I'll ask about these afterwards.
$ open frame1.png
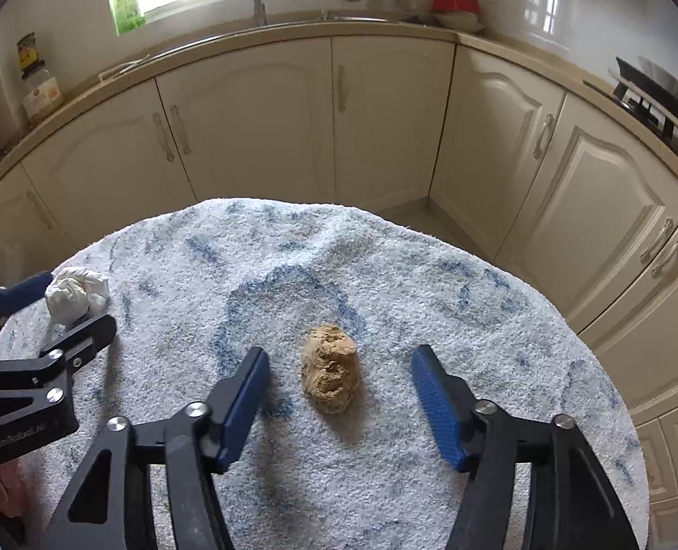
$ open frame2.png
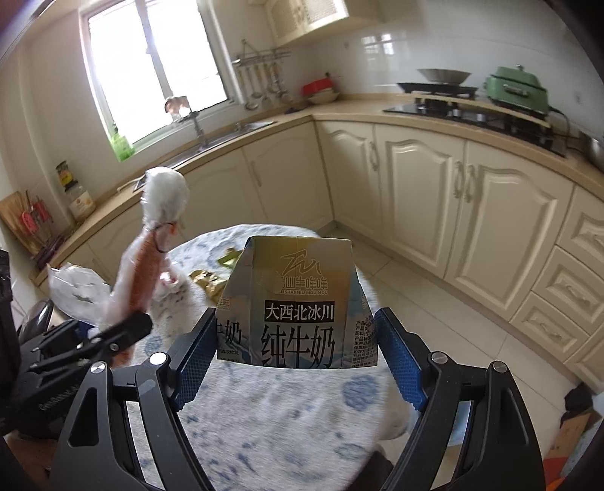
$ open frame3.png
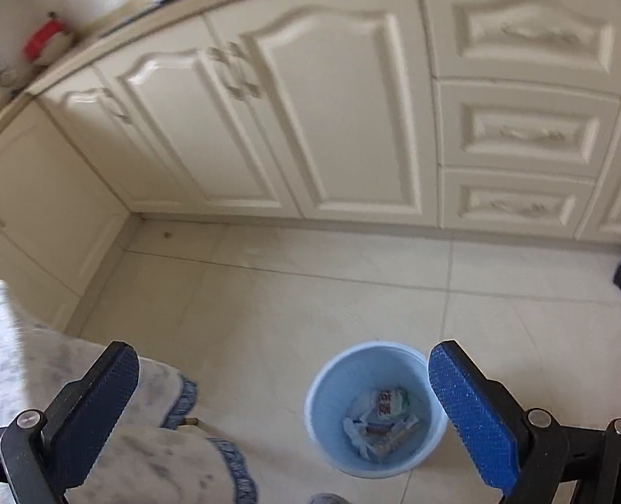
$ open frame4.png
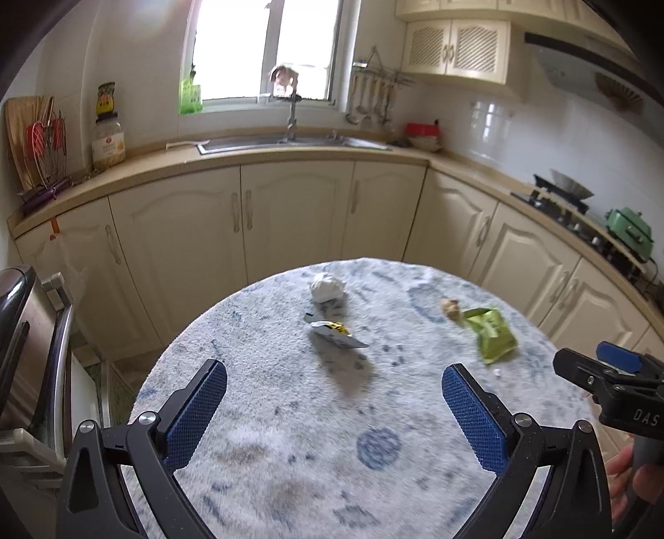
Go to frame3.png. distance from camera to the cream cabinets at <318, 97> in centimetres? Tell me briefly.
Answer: Approximately 70.7 cm.
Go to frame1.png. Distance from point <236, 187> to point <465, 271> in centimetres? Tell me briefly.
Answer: That's roughly 76.2 cm.
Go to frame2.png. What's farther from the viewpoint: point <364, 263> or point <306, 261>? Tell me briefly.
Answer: Point <364, 263> lies farther out.
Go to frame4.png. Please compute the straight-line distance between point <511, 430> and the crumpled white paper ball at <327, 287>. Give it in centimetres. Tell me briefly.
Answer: I'd say 34.9 cm.
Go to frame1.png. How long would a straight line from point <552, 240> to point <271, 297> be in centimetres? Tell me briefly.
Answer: Roughly 87.3 cm.
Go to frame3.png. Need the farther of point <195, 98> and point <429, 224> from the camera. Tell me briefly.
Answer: Point <429, 224>, by depth.
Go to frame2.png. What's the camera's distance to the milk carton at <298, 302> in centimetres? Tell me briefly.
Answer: It's about 10.5 cm away.
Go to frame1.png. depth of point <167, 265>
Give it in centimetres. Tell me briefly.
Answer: Looks like 16.3 cm.
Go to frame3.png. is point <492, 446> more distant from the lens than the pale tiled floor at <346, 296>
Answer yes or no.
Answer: no
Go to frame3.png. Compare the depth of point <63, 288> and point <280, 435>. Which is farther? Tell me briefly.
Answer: Point <63, 288>, it's more distant.
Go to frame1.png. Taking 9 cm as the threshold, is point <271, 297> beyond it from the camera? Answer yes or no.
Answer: yes
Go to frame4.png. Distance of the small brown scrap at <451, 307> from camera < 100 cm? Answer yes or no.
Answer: yes
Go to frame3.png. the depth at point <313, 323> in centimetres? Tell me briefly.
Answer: Maybe 98.5 cm.
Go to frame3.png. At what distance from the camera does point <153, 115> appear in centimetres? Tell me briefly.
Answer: Estimated at 86.7 cm.
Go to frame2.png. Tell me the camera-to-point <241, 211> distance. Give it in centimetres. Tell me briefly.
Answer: Maybe 116.2 cm.
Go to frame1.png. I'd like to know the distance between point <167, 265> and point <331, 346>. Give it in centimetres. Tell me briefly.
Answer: About 12.3 cm apart.
